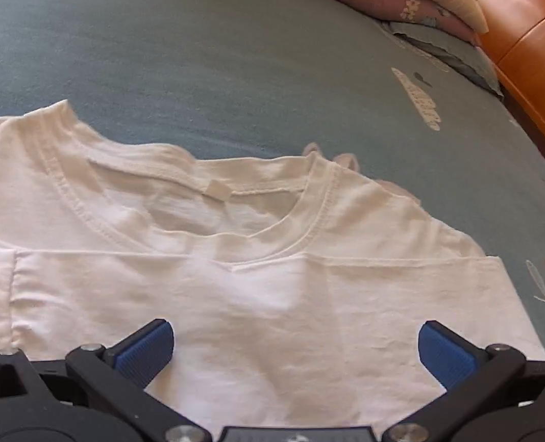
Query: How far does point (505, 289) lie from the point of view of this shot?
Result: Roughly 11.6 inches
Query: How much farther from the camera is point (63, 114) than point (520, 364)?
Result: Roughly 4.4 inches
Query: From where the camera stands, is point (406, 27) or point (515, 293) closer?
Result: Point (515, 293)
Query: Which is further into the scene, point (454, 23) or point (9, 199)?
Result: Point (454, 23)
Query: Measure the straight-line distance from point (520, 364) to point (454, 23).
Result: Roughly 36.9 inches
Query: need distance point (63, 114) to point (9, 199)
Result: Roughly 2.4 inches
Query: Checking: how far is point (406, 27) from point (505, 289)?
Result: Roughly 26.6 inches
